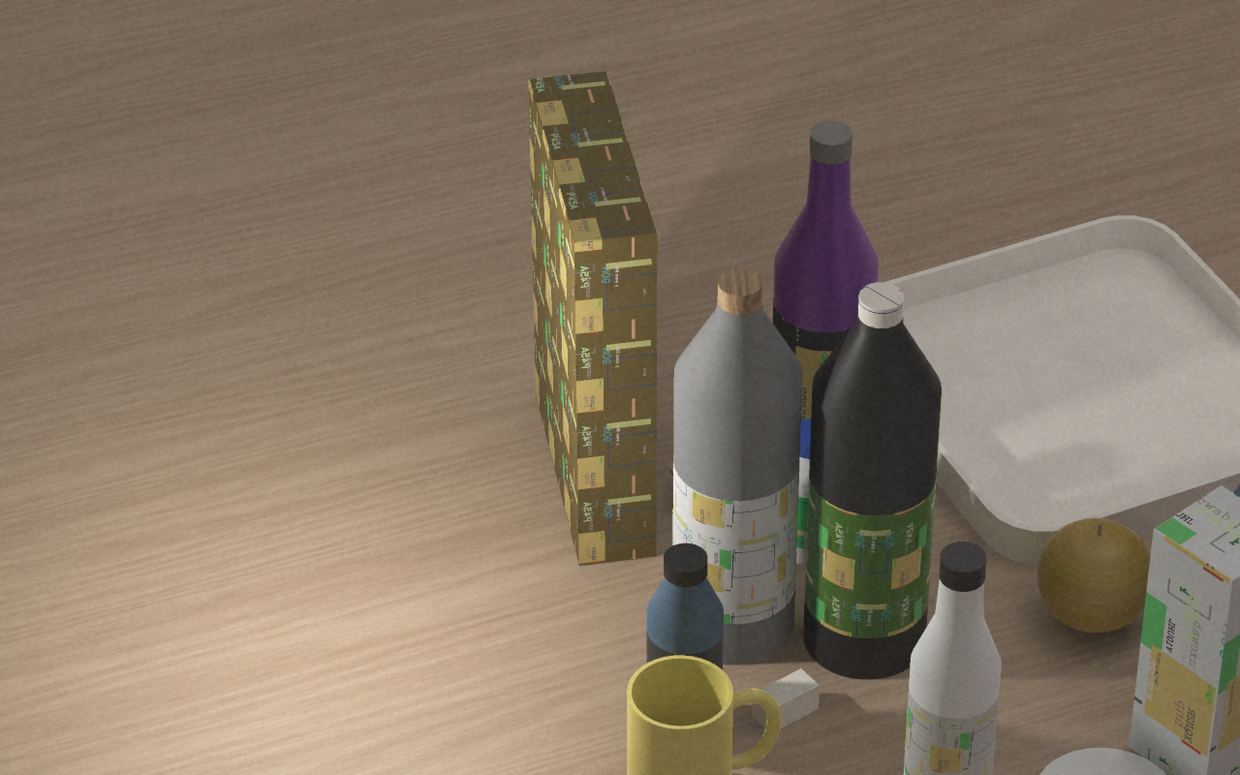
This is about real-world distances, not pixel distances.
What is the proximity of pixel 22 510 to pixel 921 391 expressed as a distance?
0.716 meters

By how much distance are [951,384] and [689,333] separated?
21.4cm

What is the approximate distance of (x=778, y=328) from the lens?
2786 mm

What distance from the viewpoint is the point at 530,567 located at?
278.8 centimetres

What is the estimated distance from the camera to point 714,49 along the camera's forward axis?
3309 mm

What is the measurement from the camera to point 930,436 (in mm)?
2576

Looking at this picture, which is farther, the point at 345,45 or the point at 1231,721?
the point at 345,45

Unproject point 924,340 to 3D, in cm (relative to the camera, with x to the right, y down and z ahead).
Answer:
(24.0, -3.7, 298.8)

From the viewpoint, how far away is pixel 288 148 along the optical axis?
10.490ft

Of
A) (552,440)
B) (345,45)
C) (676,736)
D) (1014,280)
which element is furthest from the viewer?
(345,45)

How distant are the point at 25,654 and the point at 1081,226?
923 millimetres

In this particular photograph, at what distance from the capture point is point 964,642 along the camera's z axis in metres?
2.473

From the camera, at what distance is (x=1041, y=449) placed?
2884 mm

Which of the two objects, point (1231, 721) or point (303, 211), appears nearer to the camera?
point (1231, 721)

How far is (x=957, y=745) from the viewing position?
2.515 meters

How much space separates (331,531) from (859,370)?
481 millimetres

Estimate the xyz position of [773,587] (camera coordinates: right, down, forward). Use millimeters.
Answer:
(108, 141, 2671)
